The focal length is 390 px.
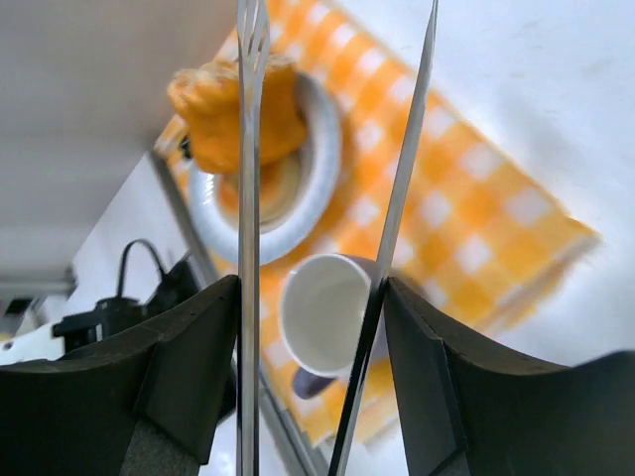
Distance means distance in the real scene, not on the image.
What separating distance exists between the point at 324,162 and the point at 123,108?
32.5 cm

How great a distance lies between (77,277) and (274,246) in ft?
1.55

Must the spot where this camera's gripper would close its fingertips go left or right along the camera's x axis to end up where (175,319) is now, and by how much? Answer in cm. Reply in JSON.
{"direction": "left", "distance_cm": 3.3}

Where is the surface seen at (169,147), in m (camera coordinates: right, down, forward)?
(-0.223, -0.125, 0.550)

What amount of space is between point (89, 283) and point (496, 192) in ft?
2.09

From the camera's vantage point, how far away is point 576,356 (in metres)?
0.26

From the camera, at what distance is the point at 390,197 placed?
34.3 cm

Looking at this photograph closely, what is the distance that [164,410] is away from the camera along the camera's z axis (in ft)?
0.27

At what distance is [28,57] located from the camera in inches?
16.30

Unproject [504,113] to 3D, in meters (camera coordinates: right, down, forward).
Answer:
(0.141, -0.096, 0.306)

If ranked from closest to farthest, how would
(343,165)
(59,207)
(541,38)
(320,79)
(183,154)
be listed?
(541,38)
(343,165)
(320,79)
(183,154)
(59,207)

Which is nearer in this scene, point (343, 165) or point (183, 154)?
point (343, 165)

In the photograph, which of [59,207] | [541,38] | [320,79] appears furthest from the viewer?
[59,207]

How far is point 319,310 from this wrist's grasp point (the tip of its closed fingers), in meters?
0.17

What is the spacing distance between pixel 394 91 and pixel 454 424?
325 millimetres

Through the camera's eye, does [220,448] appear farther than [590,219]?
Yes

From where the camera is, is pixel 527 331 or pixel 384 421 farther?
pixel 384 421

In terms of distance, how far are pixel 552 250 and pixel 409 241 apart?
111mm

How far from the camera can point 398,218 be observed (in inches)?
13.12

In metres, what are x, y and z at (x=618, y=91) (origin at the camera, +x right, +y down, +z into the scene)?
(0.202, -0.099, 0.266)

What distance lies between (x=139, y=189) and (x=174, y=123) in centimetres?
11.7

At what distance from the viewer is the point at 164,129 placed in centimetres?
56.6

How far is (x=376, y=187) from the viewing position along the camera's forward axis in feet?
1.17

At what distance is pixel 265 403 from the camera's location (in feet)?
1.31

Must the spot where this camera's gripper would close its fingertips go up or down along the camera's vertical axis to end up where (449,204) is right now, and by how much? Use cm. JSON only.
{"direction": "up", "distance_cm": 4.3}

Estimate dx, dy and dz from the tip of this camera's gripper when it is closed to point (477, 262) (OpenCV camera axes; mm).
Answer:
(117, 1, 137)

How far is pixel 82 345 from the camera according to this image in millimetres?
357
